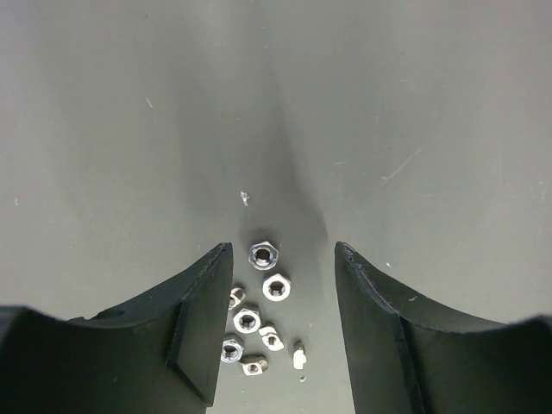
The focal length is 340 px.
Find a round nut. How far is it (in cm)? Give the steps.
Location: (277, 286)
Edges: (265, 280), (288, 295)
Span in the image = sqrt((288 - 265)**2 + (295 - 280)**2) = 27 px
Real span ~ 1.4 cm
Distance from the camera = focal length * real span / span in the image = 340 * 1.4 / 27 = 17.6 cm
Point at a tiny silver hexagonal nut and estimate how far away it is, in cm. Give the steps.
Location: (254, 364)
Edges: (241, 365), (267, 365)
Span in the image = 267 - 241 = 26 px
Real span ~ 1.4 cm
Distance from the camera = focal length * real span / span in the image = 340 * 1.4 / 26 = 18.3 cm
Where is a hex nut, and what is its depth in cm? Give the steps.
Location: (263, 254)
Edges: (248, 256), (278, 256)
Span in the image = 278 - 248 = 30 px
Real span ~ 1.4 cm
Distance from the camera = focal length * real span / span in the image = 340 * 1.4 / 30 = 15.9 cm
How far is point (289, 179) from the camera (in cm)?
15.5
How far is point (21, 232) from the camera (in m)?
0.159
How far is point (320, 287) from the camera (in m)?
0.169
